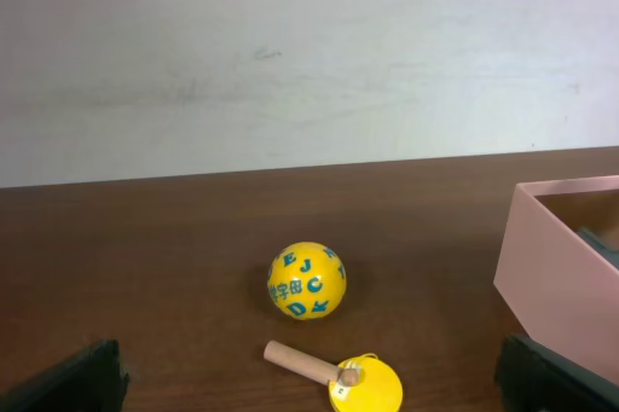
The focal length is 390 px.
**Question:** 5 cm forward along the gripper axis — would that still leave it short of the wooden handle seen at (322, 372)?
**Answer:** yes

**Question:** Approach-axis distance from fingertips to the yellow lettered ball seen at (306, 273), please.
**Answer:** I'd say 198 mm.

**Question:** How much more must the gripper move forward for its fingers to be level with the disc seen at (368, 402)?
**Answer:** 106 mm along the approach axis.

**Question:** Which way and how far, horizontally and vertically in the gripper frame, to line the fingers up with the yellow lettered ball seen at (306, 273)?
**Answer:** You'd move 7 mm to the left and 109 mm down.

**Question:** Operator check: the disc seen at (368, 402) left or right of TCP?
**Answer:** Right, no doubt.

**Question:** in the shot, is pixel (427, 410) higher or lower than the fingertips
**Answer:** In the shot, pixel (427, 410) appears lower than the fingertips.

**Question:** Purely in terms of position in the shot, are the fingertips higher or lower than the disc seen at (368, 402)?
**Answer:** In the shot, the fingertips appear higher than the disc seen at (368, 402).

